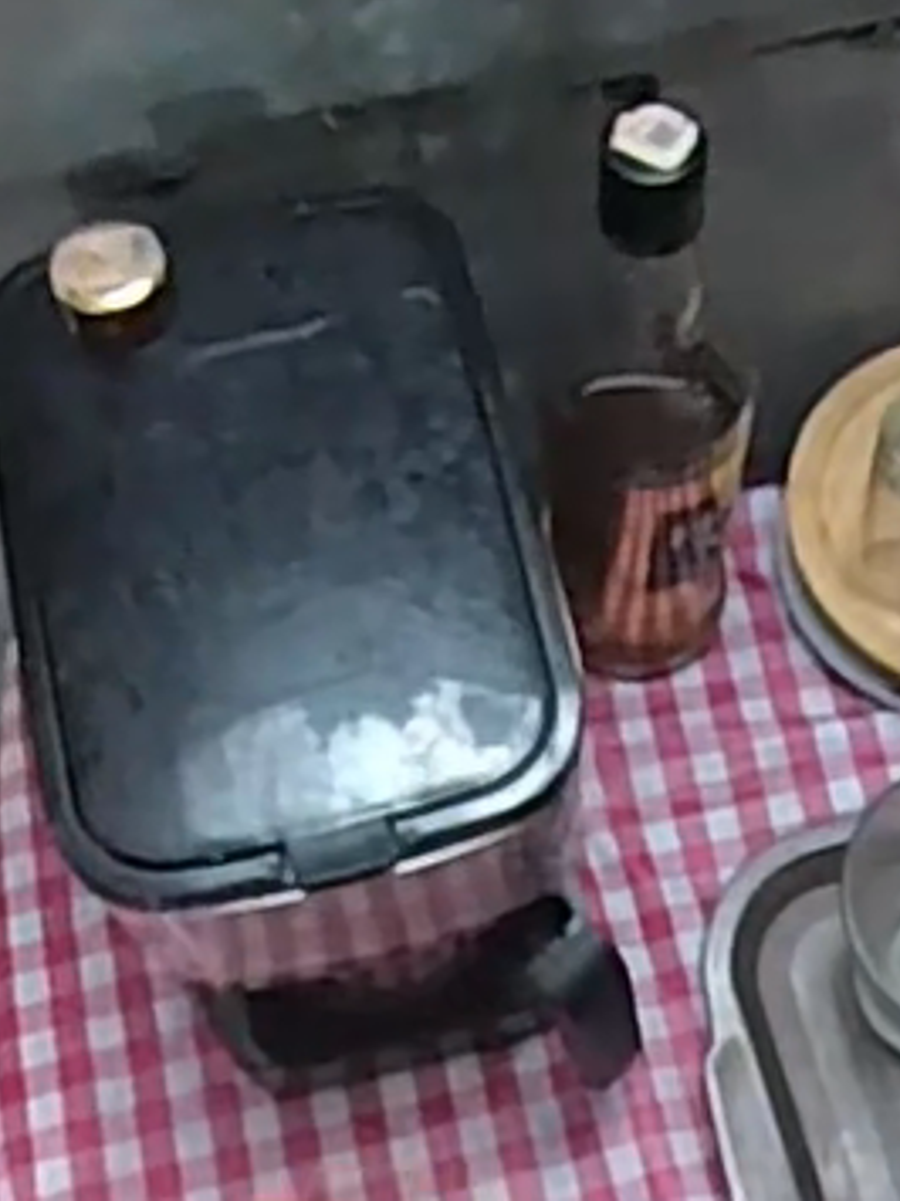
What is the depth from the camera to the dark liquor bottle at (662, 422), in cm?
63.8
